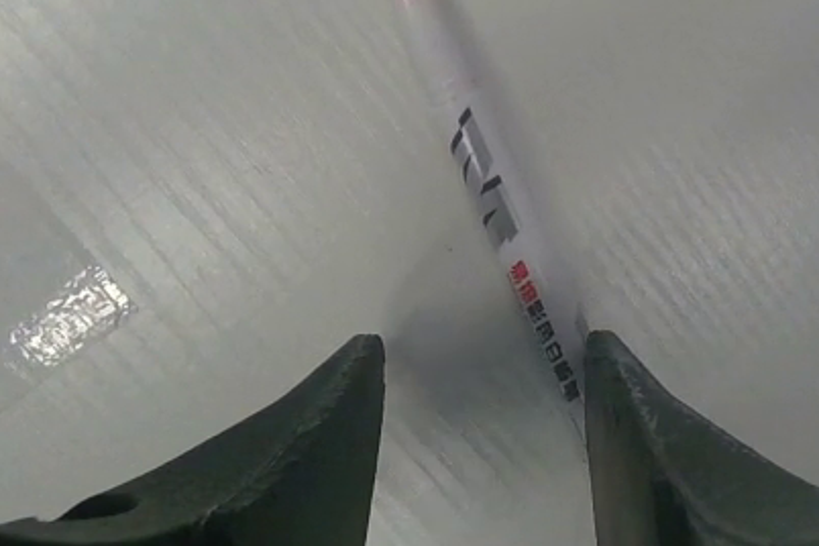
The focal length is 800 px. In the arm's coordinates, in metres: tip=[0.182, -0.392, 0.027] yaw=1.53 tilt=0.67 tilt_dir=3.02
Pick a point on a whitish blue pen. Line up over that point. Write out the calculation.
Whitish blue pen: pixel (502, 198)
Spot straight below the gripper: (483, 334)
Gap right in the image ≈ 0.004 m
Gap up in the image ≈ 0.028 m
Image right, in the arm's axes = (cos(yaw), sin(yaw)) = (cos(1.53), sin(1.53)) = (0.041, 0.999)
Image up, in the arm's axes = (-sin(yaw), cos(yaw)) = (-0.999, 0.041)
Move = gap right × image right + gap up × image up = 0.004 × (0.041, 0.999) + 0.028 × (-0.999, 0.041) = (-0.028, 0.005) m
New position = tip + move = (0.182, -0.392) + (-0.028, 0.005) = (0.154, -0.387) m
Distance to move = √((-0.028)² + 0.005²) = 0.028 m
Lined up before the move (within 0.02 m)? 0.028 ≥ 0.02, so no
